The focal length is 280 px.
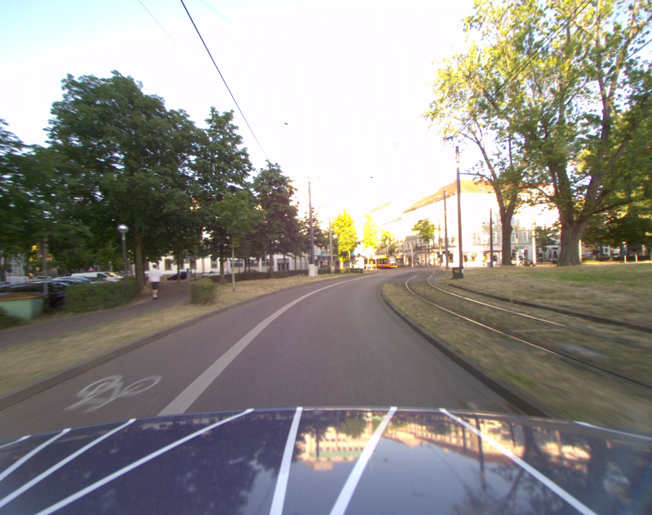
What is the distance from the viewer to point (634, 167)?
18.4 m

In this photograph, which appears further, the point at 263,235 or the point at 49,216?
the point at 263,235

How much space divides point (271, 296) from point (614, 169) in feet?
74.6

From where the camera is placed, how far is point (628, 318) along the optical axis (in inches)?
257

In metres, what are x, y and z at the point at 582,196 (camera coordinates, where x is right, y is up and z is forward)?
(16.06, 3.79, 19.49)

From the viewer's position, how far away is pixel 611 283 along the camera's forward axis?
11690mm

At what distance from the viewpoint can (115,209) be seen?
569 inches

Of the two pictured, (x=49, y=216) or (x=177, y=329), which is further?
(x=49, y=216)

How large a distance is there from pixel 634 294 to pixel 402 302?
250 inches

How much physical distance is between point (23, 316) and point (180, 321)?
5.99 m

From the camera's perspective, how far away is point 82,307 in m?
9.47

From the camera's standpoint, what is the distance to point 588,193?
63.6 feet

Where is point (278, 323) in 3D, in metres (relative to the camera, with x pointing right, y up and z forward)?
(-1.40, -1.87, 7.71)

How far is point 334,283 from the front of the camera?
2353 cm

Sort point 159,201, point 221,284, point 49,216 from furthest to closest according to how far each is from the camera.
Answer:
point 221,284
point 159,201
point 49,216

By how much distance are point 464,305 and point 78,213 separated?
17.0 metres

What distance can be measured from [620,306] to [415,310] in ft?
15.8

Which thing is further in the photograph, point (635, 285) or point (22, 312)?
point (635, 285)

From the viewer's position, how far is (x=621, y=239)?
160ft

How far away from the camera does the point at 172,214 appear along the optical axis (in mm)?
14173

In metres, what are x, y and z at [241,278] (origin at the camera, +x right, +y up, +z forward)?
(-8.40, -2.07, 26.57)

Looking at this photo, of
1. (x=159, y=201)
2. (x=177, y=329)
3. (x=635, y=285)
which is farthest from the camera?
(x=159, y=201)

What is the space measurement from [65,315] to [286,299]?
8.60 m
